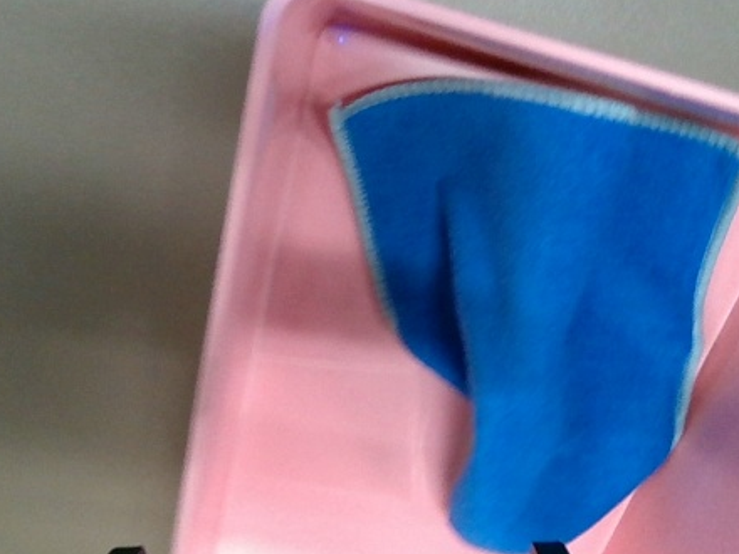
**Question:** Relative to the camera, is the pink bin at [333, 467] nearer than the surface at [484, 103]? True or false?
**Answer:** false

